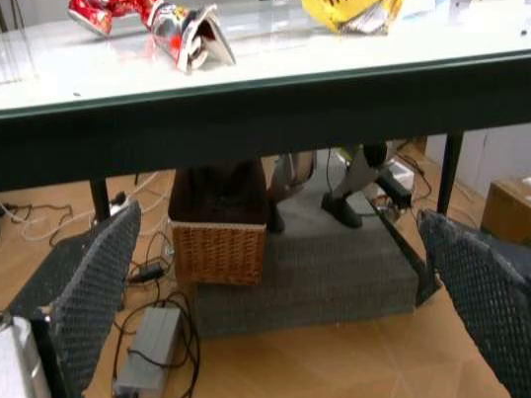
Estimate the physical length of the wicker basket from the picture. About 28.4 cm
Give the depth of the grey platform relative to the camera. About 111.3 cm
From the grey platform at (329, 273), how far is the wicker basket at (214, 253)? About 40.4 cm
